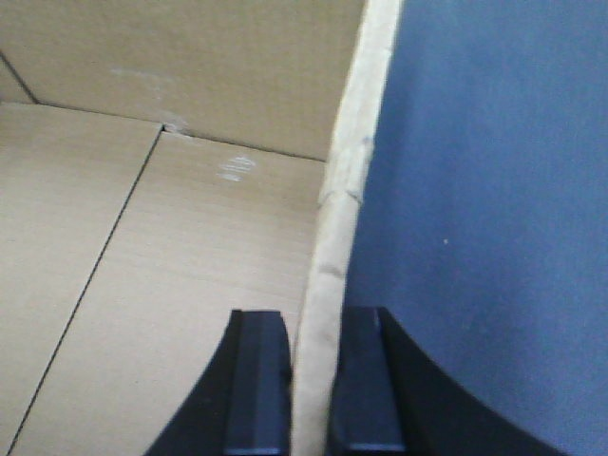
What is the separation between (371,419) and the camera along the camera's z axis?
0.243 feet

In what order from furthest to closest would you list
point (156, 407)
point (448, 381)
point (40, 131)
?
1. point (40, 131)
2. point (156, 407)
3. point (448, 381)

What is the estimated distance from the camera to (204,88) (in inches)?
11.13

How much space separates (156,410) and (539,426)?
252 millimetres

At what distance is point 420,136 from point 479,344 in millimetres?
179

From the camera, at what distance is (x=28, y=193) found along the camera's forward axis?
0.327 m

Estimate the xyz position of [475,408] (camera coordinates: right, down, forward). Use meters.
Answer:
(0.026, 0.029, 0.071)

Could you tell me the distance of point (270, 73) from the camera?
252 millimetres

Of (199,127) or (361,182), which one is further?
(199,127)

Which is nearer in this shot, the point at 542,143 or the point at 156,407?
the point at 156,407

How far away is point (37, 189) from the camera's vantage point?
1.071 feet

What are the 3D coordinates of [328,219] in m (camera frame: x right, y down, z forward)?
(0.005, 0.001, 0.097)

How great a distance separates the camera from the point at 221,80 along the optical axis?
0.272m

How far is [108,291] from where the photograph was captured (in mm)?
294

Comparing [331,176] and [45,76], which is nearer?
[331,176]

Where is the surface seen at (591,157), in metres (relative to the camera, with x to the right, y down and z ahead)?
(0.251, -0.049, 0.415)

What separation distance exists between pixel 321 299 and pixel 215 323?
207 mm

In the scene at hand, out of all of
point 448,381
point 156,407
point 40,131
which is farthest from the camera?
point 40,131

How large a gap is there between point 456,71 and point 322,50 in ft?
0.900

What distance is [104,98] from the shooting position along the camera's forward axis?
0.322m

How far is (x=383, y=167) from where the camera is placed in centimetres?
38.0

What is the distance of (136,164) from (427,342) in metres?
0.243

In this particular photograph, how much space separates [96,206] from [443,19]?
0.372 metres
